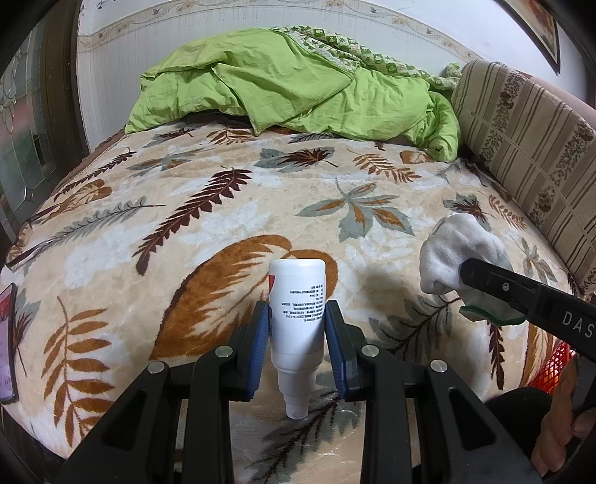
Depth check: is the spot at column 129, row 315 in front of the spot at column 275, row 108 from the camera's point of view? Reply YES or NO.
YES
If you stretched a string from the spot at column 400, row 143 straight to the spot at column 446, row 315, how long would it be? Measure in centimetres.
63.9cm
Find the depth of the spot at column 304, row 353. Measure in centimetres.
10.5cm
